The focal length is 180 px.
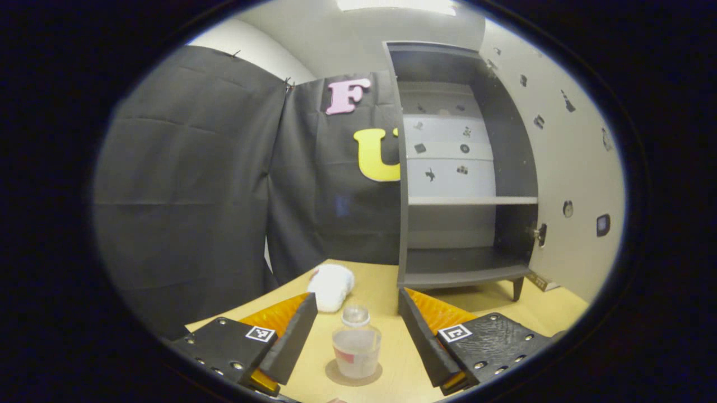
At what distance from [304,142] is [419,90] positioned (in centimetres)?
74.1

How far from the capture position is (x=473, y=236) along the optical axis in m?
0.57

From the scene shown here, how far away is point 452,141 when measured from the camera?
0.61 m

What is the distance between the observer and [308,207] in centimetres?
99.6

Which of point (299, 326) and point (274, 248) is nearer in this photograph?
point (299, 326)

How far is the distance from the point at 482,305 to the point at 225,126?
54.34 inches

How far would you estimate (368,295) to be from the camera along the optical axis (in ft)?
1.87

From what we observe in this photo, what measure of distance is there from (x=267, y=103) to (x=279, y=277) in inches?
54.24

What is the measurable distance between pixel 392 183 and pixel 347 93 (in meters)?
0.76

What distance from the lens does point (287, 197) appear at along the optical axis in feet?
3.35

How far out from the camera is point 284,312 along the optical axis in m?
0.10

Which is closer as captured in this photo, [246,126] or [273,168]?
[246,126]

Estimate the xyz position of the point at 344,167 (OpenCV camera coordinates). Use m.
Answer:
(-0.074, -0.232, 0.949)

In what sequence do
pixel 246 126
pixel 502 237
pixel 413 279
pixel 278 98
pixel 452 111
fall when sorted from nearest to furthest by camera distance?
1. pixel 413 279
2. pixel 502 237
3. pixel 452 111
4. pixel 246 126
5. pixel 278 98

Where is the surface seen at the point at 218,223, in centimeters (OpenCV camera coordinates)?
(-68.3, 10.2, 68.3)

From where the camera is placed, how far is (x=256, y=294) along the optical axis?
837mm

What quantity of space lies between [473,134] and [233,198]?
1189mm

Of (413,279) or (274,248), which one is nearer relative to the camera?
(413,279)

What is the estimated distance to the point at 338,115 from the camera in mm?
969

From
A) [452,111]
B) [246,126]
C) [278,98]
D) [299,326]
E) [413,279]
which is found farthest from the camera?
[278,98]

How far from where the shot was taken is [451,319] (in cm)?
8.2

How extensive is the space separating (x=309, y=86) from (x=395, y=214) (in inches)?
46.94

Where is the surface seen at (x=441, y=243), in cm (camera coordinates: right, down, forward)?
(31.6, 16.5, 60.8)
